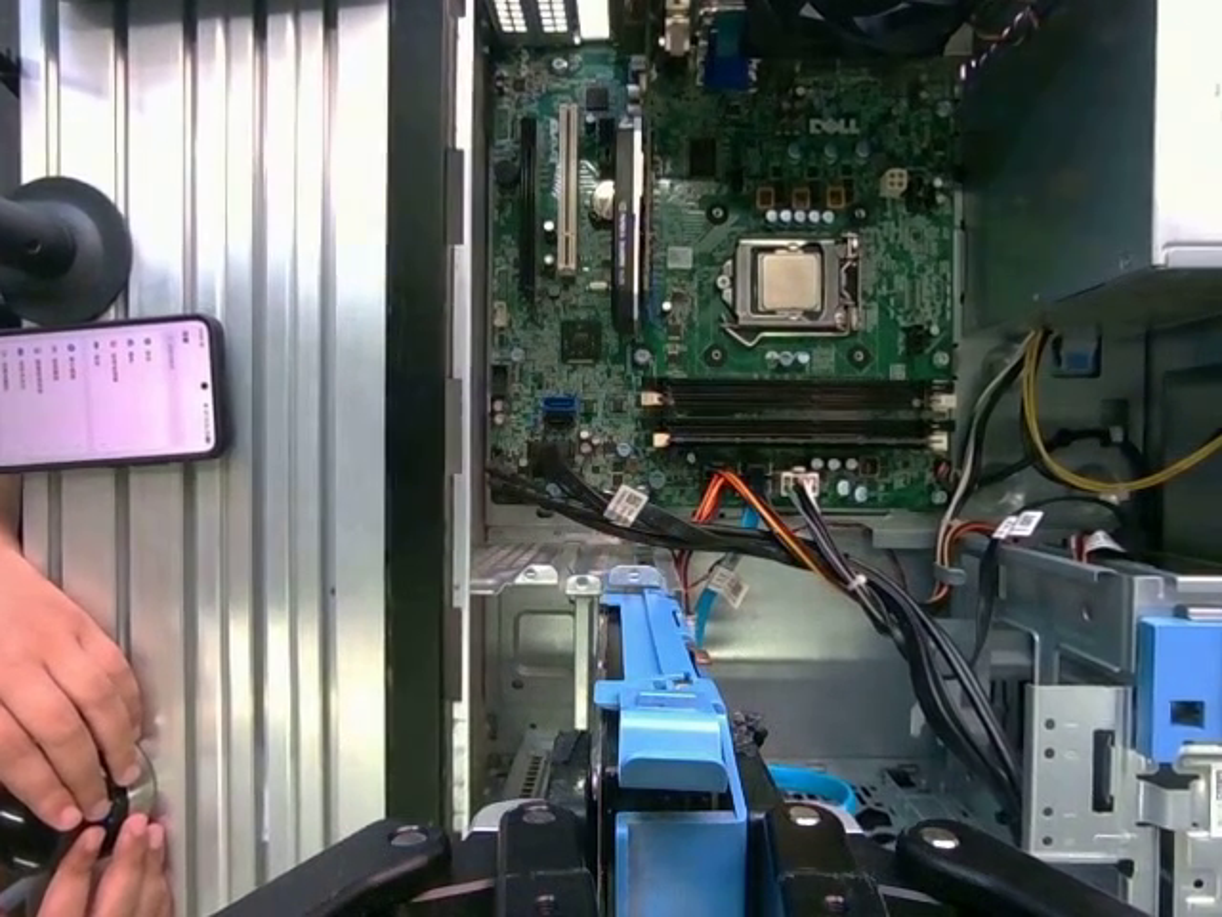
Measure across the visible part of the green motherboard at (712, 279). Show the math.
True span ≈ 24.3 cm
Endpoints: (494, 275), (954, 284)
Span in pixels = √((954 − 494)² + (284 − 275)²) = 460 px
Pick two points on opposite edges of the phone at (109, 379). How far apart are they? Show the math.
True span ≈ 7.8 cm
Endpoints: (106, 324), (115, 465)
Span in pixels = √((115 − 106)² + (465 − 324)²) = 141 px
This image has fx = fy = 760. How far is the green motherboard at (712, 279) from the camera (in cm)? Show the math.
Depth = focal length × true span ÷ span in pixels = 760 × 24.3 ÷ 460 = 40.1 cm
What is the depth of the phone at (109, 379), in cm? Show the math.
Depth = focal length × true span ÷ span in pixels = 760 × 7.8 ÷ 141 = 42.0 cm
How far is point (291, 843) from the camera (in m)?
0.427
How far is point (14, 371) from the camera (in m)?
0.415
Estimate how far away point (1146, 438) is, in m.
0.402
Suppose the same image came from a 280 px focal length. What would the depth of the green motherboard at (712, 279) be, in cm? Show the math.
Depth = focal length × true span ÷ span in pixels = 280 × 24.3 ÷ 460 = 14.8 cm
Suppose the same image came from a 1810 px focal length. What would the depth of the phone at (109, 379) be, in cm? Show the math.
Depth = focal length × true span ÷ span in pixels = 1810 × 7.8 ÷ 141 = 100.1 cm
